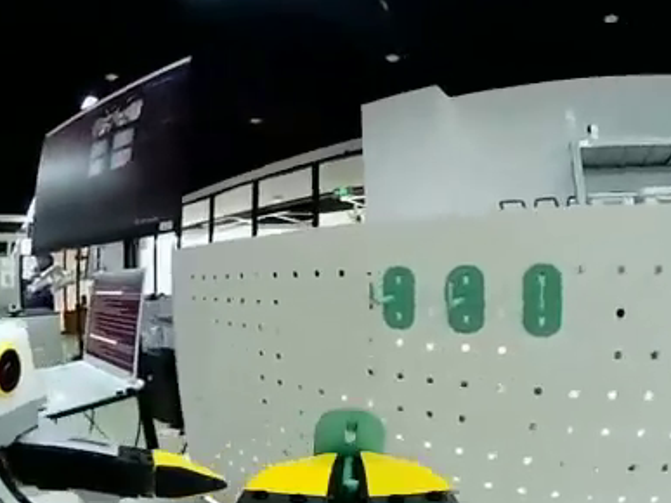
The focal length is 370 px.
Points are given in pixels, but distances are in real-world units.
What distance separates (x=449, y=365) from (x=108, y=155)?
2.558 feet

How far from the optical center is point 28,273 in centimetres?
356.4

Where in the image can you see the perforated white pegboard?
[668,429]

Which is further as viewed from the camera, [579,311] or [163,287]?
[163,287]

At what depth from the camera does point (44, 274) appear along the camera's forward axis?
3520 mm

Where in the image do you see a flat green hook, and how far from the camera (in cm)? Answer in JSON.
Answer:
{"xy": [349, 434], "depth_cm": 11.2}

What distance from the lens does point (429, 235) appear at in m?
0.25

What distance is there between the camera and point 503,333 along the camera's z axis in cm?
21.5

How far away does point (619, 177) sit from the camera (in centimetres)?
192.9

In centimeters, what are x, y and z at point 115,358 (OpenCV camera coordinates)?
(-50.7, 23.3, 70.6)

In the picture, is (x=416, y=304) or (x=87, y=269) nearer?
(x=416, y=304)

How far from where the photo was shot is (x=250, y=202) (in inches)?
184.25

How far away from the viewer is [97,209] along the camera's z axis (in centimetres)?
67.2

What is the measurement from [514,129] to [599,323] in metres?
2.73

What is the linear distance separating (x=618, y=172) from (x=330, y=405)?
2.63 metres

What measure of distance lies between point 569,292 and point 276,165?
14.769 ft

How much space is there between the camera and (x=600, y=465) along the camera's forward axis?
0.530ft

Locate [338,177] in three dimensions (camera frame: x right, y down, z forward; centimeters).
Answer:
(3.7, -79.8, 391.7)

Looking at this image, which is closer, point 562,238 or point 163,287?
point 562,238
